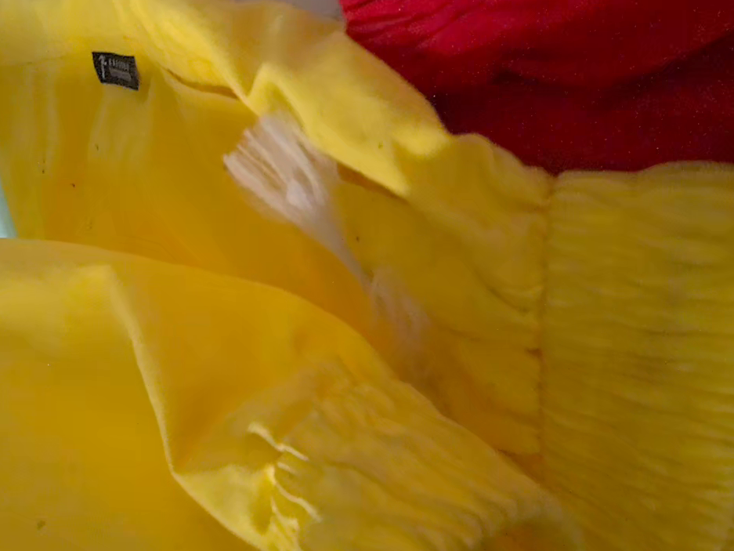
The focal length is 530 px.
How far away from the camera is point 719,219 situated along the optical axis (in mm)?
108

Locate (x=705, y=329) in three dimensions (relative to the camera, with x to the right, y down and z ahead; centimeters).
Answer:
(6.8, 1.1, 11.1)

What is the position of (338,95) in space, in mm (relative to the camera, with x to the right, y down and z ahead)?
(-8, -41, 135)

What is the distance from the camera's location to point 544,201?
124mm

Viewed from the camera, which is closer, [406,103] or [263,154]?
[406,103]

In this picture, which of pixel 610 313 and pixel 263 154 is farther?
pixel 263 154

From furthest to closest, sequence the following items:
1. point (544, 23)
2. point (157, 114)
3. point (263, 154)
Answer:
point (157, 114), point (263, 154), point (544, 23)

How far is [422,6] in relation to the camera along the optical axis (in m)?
0.119

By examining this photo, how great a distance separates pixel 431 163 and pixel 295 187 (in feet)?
0.168

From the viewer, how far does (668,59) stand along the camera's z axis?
0.339 feet

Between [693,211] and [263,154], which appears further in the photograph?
[263,154]

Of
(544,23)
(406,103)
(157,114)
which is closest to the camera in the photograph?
(544,23)

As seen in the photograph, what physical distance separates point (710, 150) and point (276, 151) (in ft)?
0.360

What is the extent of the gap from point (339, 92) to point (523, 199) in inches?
2.01

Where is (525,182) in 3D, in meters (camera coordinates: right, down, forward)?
(0.035, -0.019, 0.125)

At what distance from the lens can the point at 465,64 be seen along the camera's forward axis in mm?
124

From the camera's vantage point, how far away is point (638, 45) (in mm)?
103

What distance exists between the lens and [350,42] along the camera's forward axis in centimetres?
13.6

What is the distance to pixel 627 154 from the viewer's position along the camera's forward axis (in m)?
0.120

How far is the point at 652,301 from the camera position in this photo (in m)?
0.115

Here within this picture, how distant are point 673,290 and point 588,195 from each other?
0.98 inches

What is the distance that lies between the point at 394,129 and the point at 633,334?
6.9 centimetres

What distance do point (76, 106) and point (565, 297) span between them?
284 millimetres
